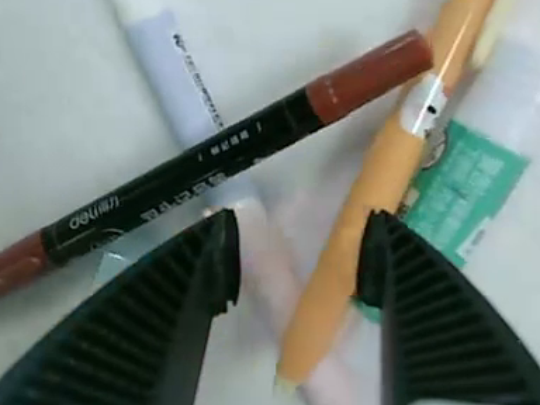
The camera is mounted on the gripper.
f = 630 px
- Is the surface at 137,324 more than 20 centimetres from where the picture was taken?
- no
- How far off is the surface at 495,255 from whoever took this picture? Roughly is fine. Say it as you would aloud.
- fifteen centimetres
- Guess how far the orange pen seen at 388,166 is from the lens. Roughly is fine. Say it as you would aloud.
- fourteen centimetres
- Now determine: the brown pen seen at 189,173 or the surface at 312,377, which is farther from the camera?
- the surface at 312,377
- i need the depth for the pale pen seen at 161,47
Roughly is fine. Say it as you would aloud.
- fourteen centimetres
